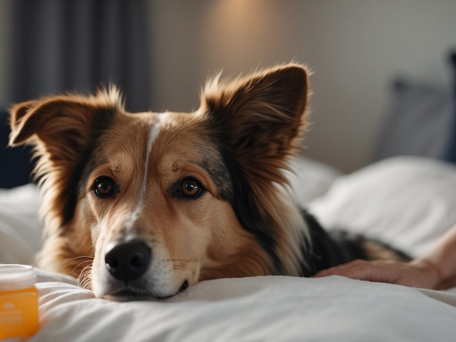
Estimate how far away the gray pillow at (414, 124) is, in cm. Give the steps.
Opposite edges: (399, 77), (381, 159)
Real size ≈ 18.2 cm
Size in the image = √((399 − 381)² + (159 − 77)²) = 84 px
Focal length ≈ 680 px
Distance = focal length × real size / size in the image = 680 × 18.2 / 84 = 147.3 cm
